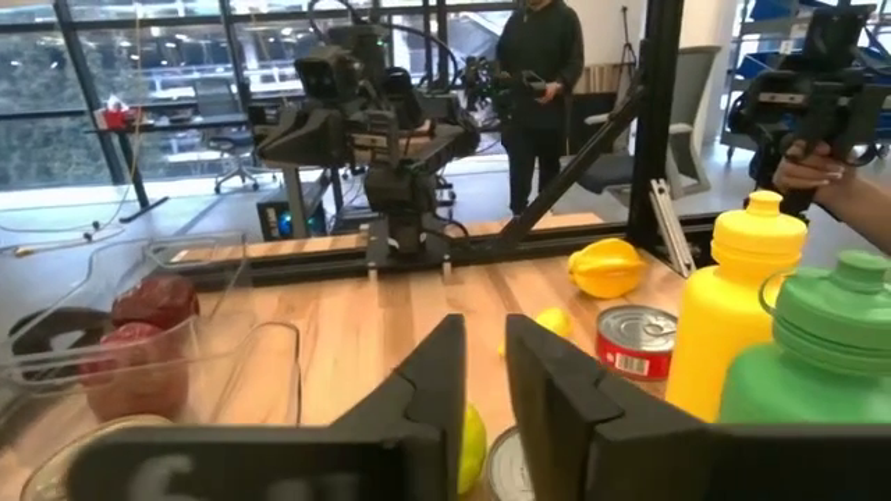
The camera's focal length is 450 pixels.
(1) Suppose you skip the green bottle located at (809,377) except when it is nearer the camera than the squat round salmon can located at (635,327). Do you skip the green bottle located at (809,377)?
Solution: no
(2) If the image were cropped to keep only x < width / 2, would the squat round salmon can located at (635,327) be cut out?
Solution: yes
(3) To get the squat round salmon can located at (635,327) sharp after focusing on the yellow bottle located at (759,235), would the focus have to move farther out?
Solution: yes
